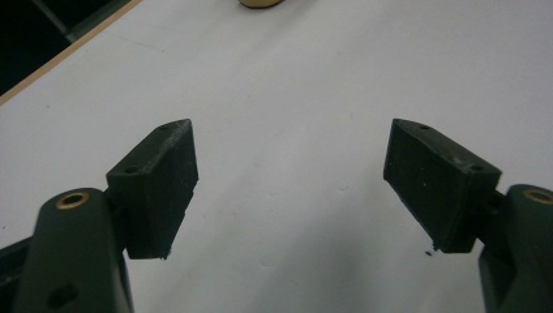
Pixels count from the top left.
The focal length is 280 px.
i need the depth for the spot at <138, 275>
A) 92 millimetres B) 144 millimetres
=> B
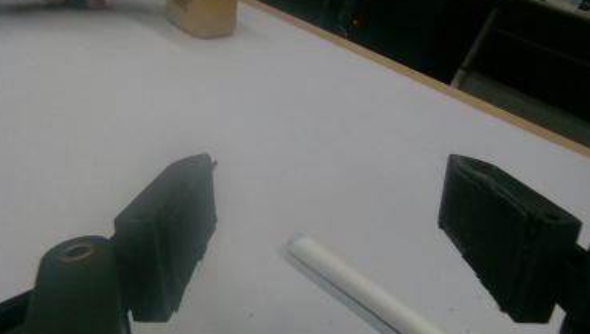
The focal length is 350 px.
i need the depth for the spot at <169, 96>
A) 715 millimetres B) 454 millimetres C) 288 millimetres
=> C
